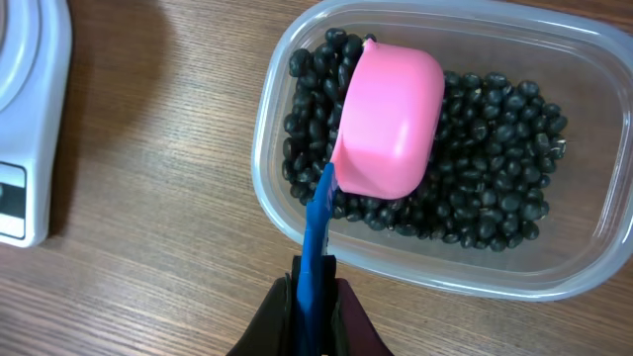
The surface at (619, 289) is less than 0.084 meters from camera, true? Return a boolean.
false

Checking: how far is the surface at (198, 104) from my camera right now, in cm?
Somewhere near 22.7 centimeters.

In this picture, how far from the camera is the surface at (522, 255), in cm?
That's 19.3 centimeters.

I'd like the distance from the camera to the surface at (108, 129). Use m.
0.238 meters.

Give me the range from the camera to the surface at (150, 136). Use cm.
About 23.3 centimeters from the camera.

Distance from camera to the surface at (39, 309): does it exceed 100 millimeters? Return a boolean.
true

